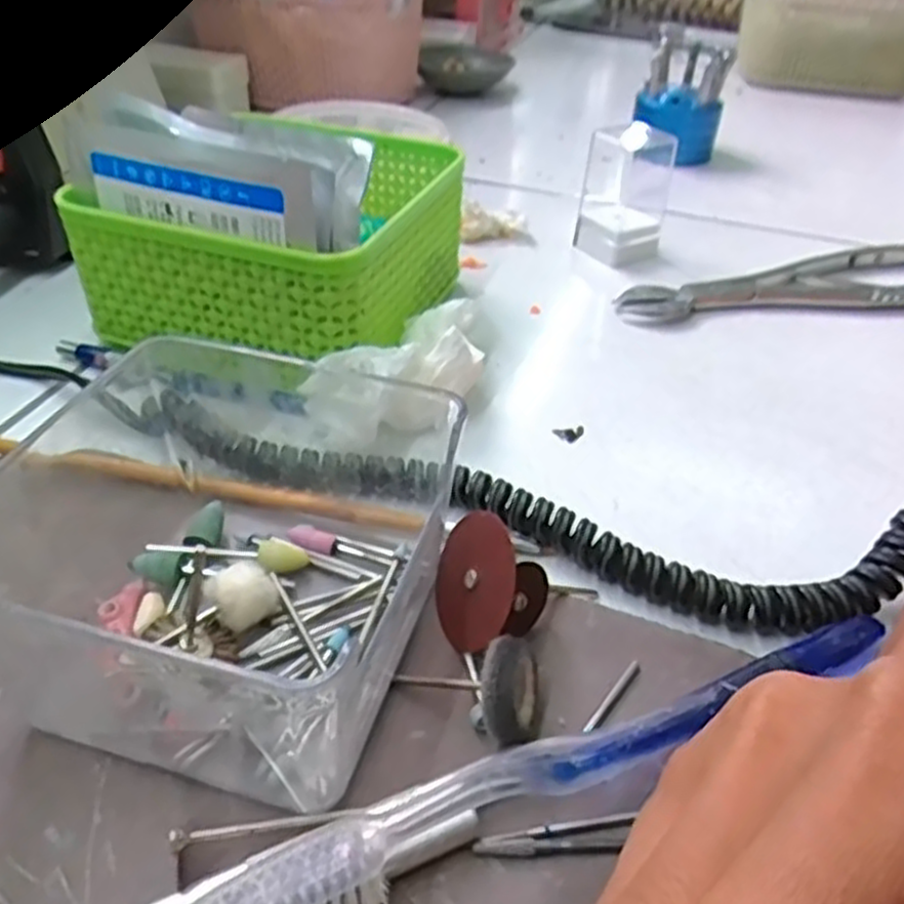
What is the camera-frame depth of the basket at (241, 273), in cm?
34.1
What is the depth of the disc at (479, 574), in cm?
21.7
